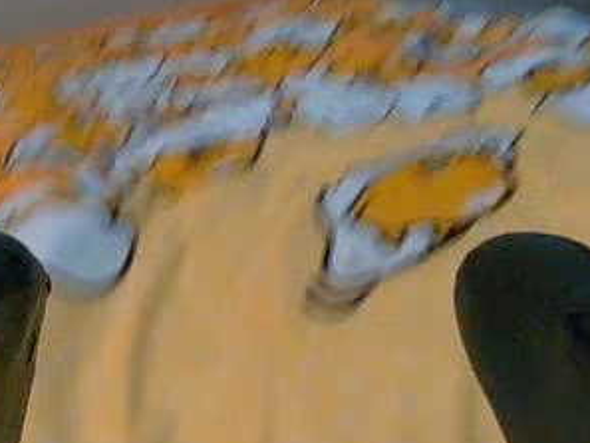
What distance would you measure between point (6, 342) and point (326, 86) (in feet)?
2.738

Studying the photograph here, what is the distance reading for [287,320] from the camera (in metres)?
0.467

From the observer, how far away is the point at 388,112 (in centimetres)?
79.4

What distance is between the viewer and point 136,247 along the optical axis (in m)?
0.576

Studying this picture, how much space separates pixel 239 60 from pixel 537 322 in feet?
3.364

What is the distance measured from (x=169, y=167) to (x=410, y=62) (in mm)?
355

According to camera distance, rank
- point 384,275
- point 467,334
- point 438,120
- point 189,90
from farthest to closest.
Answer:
point 189,90, point 438,120, point 384,275, point 467,334

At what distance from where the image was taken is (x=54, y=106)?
994mm

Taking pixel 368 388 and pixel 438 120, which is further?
pixel 438 120

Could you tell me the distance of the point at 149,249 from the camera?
0.572 metres

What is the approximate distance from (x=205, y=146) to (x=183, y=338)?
1.098 ft

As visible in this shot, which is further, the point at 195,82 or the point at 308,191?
the point at 195,82

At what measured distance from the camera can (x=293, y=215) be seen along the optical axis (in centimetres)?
59.4

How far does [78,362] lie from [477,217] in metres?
0.282

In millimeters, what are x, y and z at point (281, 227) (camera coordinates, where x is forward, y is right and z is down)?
(579, -12, 4)

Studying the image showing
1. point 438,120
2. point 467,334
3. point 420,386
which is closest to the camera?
point 467,334

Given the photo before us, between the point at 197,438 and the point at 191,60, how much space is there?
2.664 ft

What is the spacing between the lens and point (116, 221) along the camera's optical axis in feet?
1.979

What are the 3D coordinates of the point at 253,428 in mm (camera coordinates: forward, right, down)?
(395, -21, 100)

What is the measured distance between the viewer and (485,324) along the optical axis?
104 millimetres

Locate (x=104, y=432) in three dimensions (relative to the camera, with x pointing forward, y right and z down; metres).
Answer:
(0.395, -0.095, 0.105)

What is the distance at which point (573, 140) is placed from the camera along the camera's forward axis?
66.6cm

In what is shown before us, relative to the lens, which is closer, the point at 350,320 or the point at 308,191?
the point at 350,320
